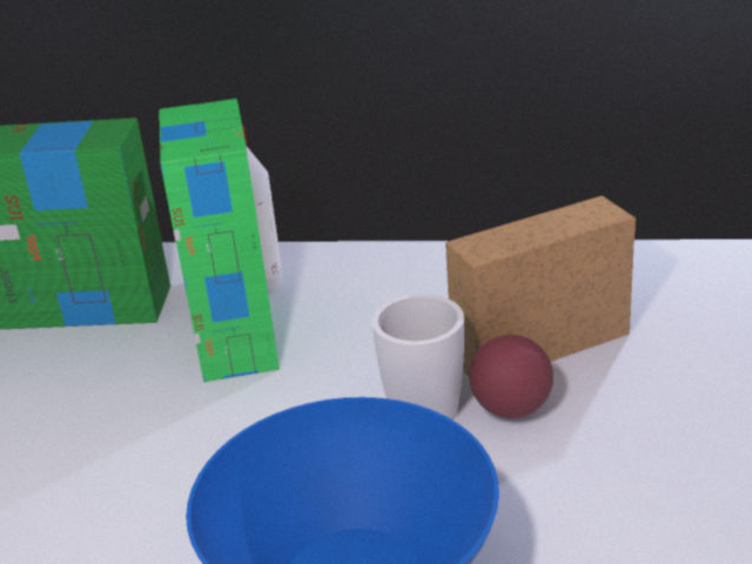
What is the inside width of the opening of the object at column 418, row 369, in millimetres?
54 mm
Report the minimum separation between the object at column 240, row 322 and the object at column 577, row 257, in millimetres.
130 mm
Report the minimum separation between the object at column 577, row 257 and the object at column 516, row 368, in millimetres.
6 mm
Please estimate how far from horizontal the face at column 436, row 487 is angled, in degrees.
54 degrees
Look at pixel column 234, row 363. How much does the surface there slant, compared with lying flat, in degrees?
90 degrees
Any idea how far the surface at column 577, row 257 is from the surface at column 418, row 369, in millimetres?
148 mm
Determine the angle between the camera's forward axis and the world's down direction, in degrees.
59 degrees
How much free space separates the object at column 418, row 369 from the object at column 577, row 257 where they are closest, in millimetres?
15 mm
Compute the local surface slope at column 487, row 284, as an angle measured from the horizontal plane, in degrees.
90 degrees
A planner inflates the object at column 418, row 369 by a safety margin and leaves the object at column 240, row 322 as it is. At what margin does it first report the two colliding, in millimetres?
92 mm
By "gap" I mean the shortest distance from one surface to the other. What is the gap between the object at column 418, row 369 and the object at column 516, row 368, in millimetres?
5 mm
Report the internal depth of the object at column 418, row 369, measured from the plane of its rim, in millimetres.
76 mm
